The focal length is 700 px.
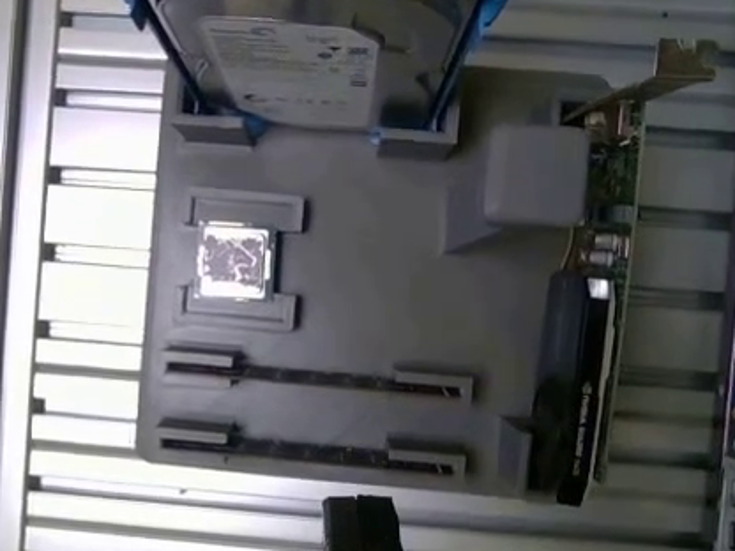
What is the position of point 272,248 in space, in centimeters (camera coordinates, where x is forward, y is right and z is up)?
(33.1, -4.5, 1.3)

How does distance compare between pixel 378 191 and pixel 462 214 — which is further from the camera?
pixel 378 191

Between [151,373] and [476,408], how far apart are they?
0.525 ft

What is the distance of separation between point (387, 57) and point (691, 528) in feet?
0.898

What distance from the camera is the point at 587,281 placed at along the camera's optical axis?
276 mm

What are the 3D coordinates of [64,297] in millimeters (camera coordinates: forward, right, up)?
(343, -154, -11)

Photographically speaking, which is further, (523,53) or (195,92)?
(523,53)

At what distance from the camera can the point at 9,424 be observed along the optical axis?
0.339 metres

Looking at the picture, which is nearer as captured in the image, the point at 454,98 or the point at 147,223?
the point at 454,98

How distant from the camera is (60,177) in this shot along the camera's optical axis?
0.347m

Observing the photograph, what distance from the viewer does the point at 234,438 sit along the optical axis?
1.081 feet

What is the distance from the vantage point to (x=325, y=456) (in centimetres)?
33.7

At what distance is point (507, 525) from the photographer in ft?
1.142

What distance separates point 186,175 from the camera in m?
0.339

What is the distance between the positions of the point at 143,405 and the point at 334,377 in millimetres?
96

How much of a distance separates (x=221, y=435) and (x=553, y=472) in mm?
145

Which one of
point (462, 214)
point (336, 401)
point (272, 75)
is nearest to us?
point (272, 75)

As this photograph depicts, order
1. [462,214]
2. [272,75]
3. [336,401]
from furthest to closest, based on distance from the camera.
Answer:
[336,401] > [462,214] > [272,75]

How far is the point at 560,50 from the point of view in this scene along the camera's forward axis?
357mm

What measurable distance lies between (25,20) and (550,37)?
266 mm

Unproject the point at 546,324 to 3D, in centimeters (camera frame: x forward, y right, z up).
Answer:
(31.3, 7.8, -2.2)

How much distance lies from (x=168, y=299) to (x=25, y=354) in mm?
83

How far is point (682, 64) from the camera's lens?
229 millimetres
